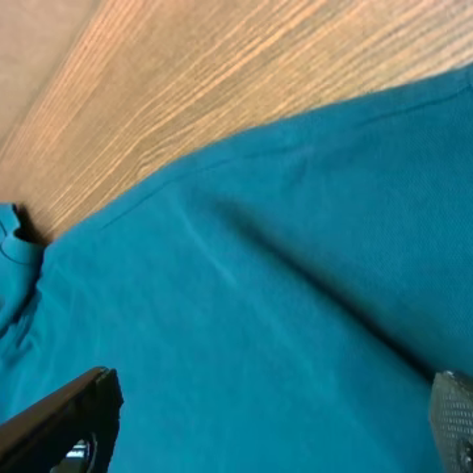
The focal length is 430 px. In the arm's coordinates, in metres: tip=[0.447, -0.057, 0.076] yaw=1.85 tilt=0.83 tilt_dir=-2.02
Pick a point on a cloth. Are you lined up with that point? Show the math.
Cloth: at (379, 245)
Where the gripper would land if lowered straight down: (416, 344)
Offset right in the picture ~ -0.015 m
Offset up in the picture ~ 0.038 m
Picture right, in the arm's axes = (cos(yaw), sin(yaw)) = (cos(1.85), sin(1.85)) = (-0.276, 0.961)
Picture up, in the arm's axes = (-sin(yaw), cos(yaw)) = (-0.961, -0.276)
Move = offset right * picture right + offset up * picture up = -0.015 * (-0.276, 0.961) + 0.038 * (-0.961, -0.276) = (-0.032, -0.025) m
Goal = tip + move = (0.447, -0.057) + (-0.032, -0.025) = (0.415, -0.082) m
Distance to move = sqrt((-0.032)**2 + (-0.025)**2) = 0.041 m
Lined up (within 0.02 m)? 0.041 >= 0.02, so no
